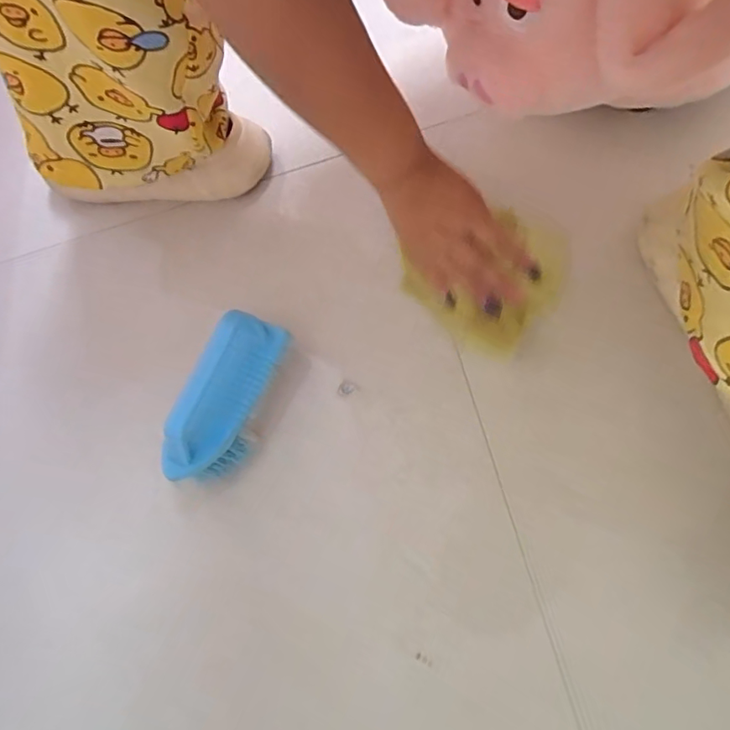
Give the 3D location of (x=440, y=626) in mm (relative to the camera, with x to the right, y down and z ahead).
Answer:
(50, 172, 353)

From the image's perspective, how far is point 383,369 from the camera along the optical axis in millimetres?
434

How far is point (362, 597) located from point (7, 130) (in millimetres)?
819

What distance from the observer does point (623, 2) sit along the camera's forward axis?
27.4cm

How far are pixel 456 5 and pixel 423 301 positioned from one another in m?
0.214

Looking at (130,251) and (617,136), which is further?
(130,251)

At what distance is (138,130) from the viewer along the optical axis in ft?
1.432

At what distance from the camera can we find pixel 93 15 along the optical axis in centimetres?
34.3

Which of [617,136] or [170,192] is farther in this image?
[170,192]

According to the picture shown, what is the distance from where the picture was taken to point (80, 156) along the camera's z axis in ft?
1.493

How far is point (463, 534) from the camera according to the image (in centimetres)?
37.7

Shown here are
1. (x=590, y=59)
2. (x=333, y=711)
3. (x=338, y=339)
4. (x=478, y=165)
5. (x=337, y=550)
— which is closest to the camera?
(x=590, y=59)

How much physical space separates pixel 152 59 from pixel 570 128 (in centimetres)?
36.4

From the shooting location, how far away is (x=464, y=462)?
0.397m

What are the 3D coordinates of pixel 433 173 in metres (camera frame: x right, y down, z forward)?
(0.054, -0.151, 0.408)

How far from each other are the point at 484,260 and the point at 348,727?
33.4 cm

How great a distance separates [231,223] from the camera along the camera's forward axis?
0.548 m

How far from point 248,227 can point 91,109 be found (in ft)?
0.554

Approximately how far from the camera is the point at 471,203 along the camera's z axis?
1.345ft

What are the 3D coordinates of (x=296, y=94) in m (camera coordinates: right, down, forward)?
(-0.048, -0.188, 0.358)

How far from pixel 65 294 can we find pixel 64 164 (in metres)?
0.157

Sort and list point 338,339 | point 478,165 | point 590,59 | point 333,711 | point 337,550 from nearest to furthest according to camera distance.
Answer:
point 590,59, point 333,711, point 337,550, point 338,339, point 478,165

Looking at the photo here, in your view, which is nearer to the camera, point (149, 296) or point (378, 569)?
point (378, 569)
